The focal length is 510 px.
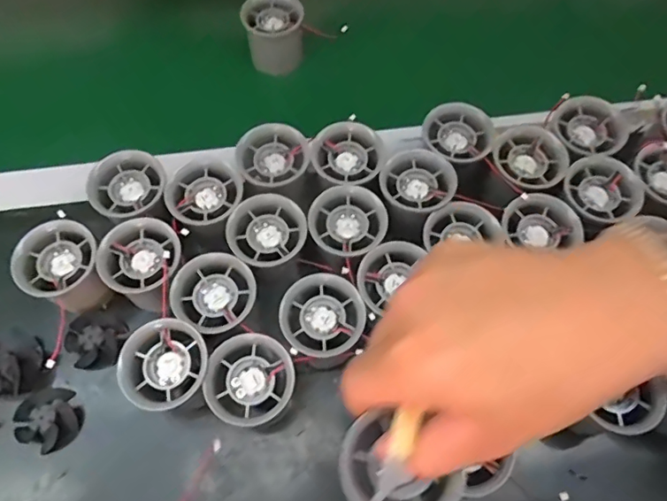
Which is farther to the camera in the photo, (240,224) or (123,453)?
(123,453)

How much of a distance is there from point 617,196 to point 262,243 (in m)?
0.269

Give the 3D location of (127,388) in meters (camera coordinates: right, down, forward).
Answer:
(-0.129, 0.086, 0.317)

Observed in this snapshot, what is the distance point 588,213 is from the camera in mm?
372

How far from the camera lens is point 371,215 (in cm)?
38.0

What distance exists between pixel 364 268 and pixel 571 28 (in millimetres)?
949

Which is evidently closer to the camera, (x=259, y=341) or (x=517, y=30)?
(x=259, y=341)

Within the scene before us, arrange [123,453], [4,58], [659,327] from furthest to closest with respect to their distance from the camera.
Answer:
[4,58]
[123,453]
[659,327]

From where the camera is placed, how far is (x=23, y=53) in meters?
0.729

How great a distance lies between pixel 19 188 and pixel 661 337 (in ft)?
1.545

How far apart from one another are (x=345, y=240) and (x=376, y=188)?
0.045 meters

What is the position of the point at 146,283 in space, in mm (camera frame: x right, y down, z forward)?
(-130, 23, 354)

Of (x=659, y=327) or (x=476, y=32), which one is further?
(x=476, y=32)

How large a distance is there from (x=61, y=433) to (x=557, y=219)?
383mm

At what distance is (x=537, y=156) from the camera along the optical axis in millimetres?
402

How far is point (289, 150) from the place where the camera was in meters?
0.398

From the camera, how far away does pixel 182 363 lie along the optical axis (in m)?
0.332

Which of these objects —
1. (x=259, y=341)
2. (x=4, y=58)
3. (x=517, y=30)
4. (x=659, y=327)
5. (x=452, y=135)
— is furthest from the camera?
(x=517, y=30)

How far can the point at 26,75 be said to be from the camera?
2.414 feet

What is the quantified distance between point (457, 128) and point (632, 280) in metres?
0.246

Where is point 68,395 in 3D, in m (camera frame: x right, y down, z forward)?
(-0.189, 0.103, 0.362)

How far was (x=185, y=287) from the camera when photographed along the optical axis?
0.350m

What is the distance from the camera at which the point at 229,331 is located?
336 mm
